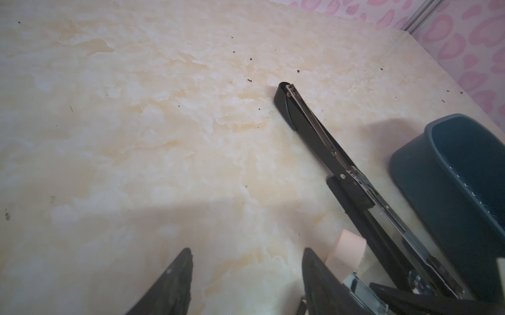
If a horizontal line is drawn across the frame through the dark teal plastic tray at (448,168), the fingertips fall below it.
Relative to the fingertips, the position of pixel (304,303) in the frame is lower.
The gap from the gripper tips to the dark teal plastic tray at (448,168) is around 24.6 centimeters.
